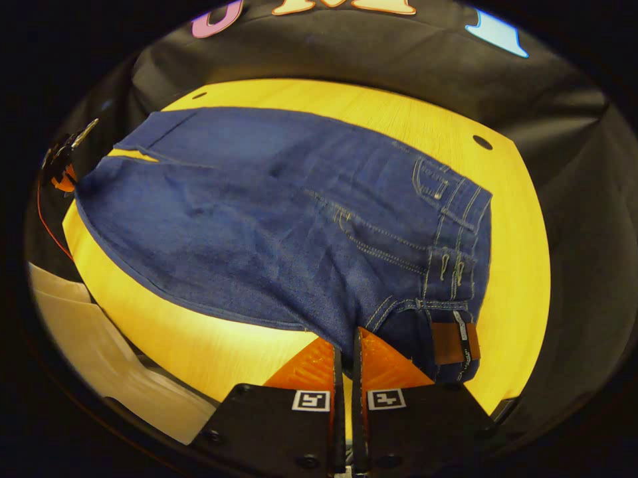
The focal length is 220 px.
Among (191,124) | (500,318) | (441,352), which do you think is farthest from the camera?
(191,124)

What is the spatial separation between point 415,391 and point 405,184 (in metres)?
0.266

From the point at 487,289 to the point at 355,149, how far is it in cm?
29.0

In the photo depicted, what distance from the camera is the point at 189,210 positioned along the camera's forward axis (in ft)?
0.786

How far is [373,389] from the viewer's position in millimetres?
69

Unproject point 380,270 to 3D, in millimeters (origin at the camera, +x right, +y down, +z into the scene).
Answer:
(58, 34, 196)

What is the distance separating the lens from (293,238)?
0.215 metres

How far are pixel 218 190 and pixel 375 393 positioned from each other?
11.10 inches

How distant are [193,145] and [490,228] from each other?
0.521m

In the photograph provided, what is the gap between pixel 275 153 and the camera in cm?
28.8

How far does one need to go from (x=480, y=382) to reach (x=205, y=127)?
0.662m

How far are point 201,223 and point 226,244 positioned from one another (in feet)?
0.168

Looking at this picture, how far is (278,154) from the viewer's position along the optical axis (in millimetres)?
286

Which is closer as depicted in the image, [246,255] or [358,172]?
[246,255]

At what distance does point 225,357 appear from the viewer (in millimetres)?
166

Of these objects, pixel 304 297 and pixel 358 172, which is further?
pixel 358 172

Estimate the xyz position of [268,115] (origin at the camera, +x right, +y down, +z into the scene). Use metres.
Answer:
(-0.110, -0.276, 0.351)

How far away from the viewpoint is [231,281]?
0.197 m

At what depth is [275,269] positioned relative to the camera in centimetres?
20.1

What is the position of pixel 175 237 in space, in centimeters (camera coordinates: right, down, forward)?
(-18.0, -0.4, 22.4)

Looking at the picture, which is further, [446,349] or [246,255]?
[246,255]

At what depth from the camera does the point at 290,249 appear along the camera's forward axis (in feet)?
0.679

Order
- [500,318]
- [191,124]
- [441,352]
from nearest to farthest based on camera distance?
[441,352], [500,318], [191,124]
